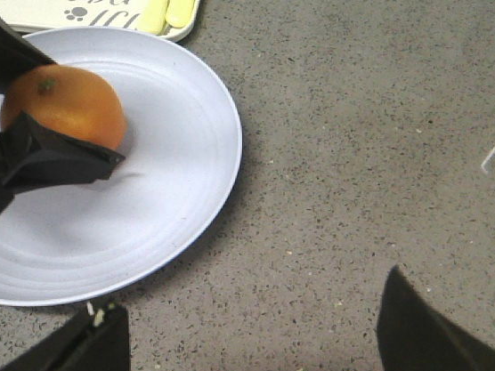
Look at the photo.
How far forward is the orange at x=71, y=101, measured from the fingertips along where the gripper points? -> Roughly 16.8 cm ahead of the tips.
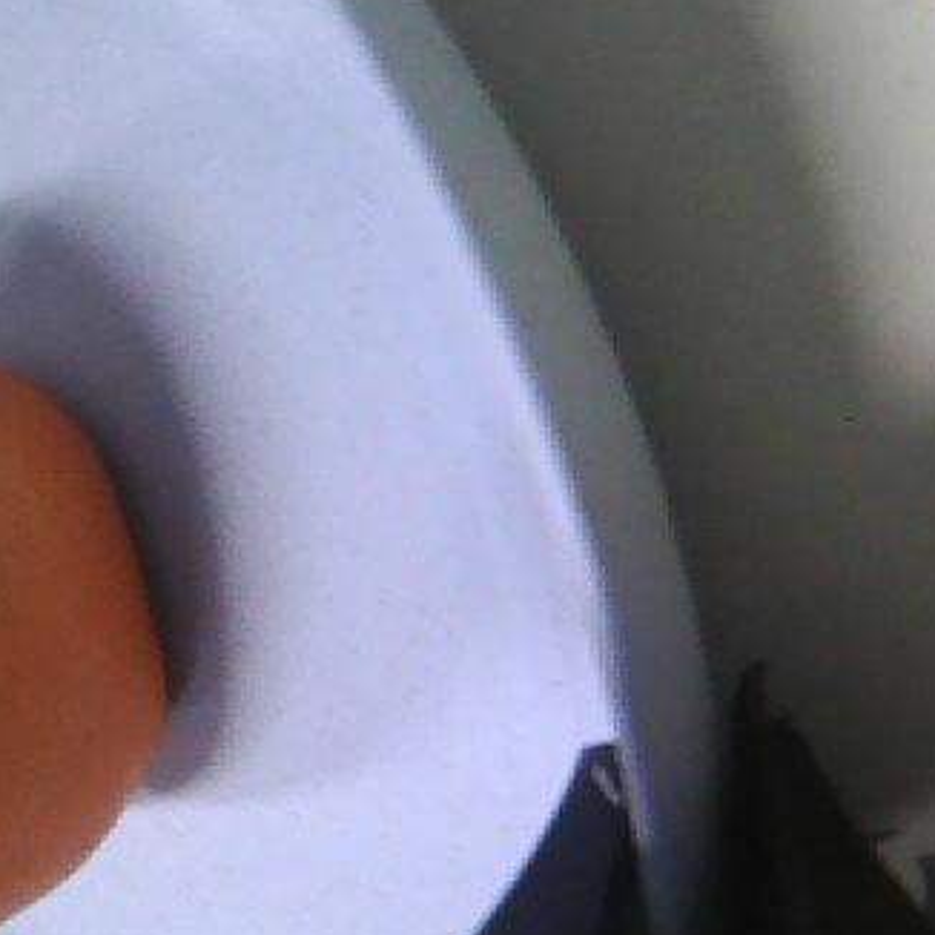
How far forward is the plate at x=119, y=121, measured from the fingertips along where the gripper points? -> Roughly 5.4 cm ahead of the tips.
